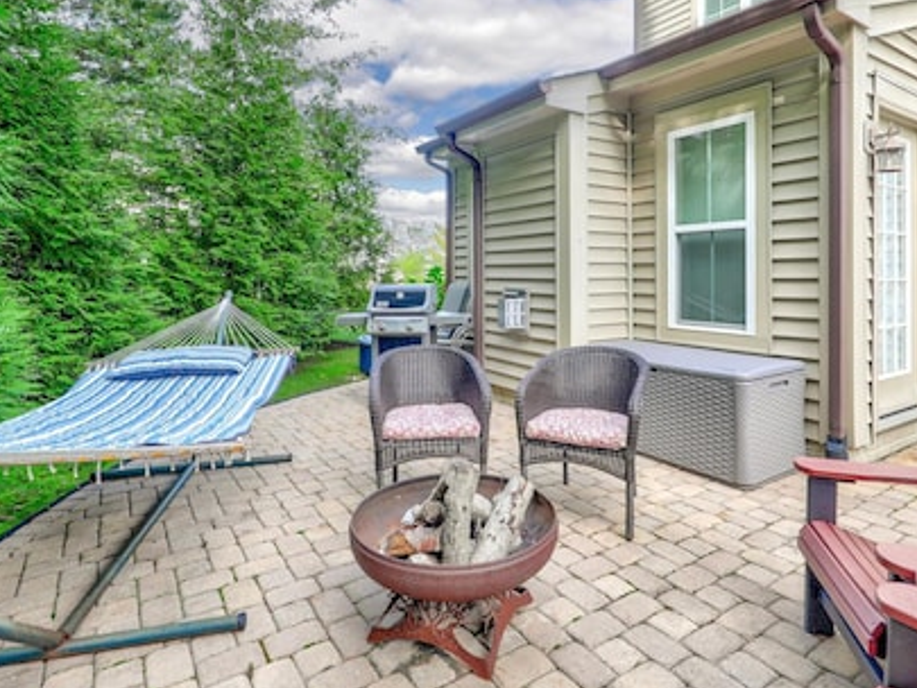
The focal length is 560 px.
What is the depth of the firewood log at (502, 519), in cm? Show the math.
Opposite edges: (516, 475), (492, 562)
Physical size ~ 32.3 cm
Apparent size = sqrt((516 - 492)**2 + (562 - 475)**2) = 90 px
Distance from the camera = focal length * physical size / apparent size = 560 * 32.3 / 90 = 201.0 cm
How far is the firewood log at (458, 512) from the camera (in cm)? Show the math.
Opposite edges: (461, 458), (453, 565)
Physical size ~ 37.9 cm
Apparent size = sqrt((461 - 453)**2 + (565 - 458)**2) = 107 px
Distance from the camera = focal length * physical size / apparent size = 560 * 37.9 / 107 = 198.4 cm
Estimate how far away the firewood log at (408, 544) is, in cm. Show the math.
Opposite edges: (382, 543), (439, 542)
Physical size ~ 20.4 cm
Apparent size = sqrt((439 - 382)**2 + (543 - 542)**2) = 57 px
Distance from the camera = focal length * physical size / apparent size = 560 * 20.4 / 57 = 200.4 cm
